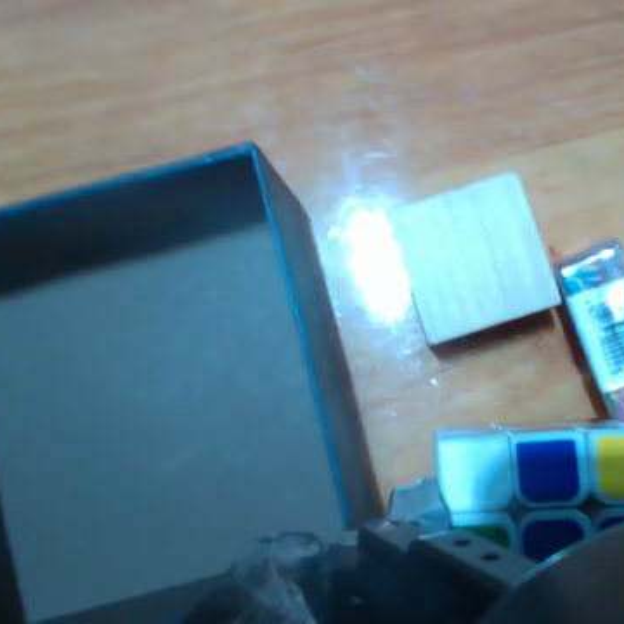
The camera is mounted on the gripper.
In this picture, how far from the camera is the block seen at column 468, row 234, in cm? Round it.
27 centimetres
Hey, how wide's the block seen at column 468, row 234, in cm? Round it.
5 centimetres
